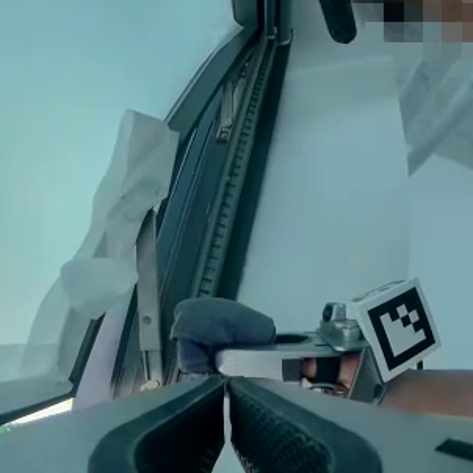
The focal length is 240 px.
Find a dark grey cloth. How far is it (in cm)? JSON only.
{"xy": [209, 324], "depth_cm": 19.6}
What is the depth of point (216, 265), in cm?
30.1
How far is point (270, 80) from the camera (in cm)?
39.2
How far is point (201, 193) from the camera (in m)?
0.343
